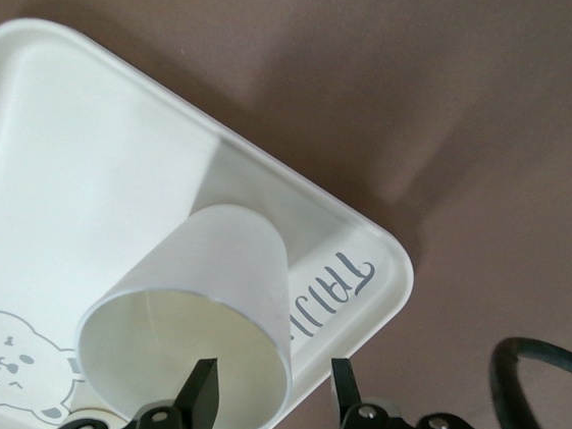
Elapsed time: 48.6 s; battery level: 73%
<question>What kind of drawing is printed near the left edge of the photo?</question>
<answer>A cartoon animal</answer>
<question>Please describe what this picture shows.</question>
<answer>A white cup lies on a white tray with a cartoon animal drawing and grey lettering, set on a brown surface, with black gripper fingers at the bottom edge and a black cable at the right.</answer>
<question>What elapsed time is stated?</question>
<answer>48.6 s</answer>
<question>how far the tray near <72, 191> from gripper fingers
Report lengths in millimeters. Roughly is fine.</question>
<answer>Around 136 millimeters, I'd say.</answer>
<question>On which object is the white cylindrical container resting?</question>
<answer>On the white tray</answer>
